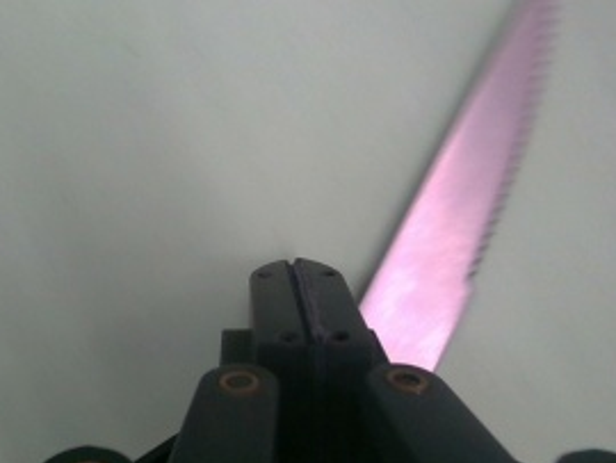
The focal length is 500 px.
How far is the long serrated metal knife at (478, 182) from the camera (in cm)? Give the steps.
Actual span: about 1.7 cm
Edge pixels: (434, 162), (504, 194)
Span in pixels = sqrt((504 - 434)^2 + (194 - 162)^2) = 77 px
Distance = focal length * actual span / span in pixels = 500 * 1.7 / 77 = 11.0 cm
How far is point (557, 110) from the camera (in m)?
0.110
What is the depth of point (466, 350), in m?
0.108
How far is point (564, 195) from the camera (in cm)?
10.9
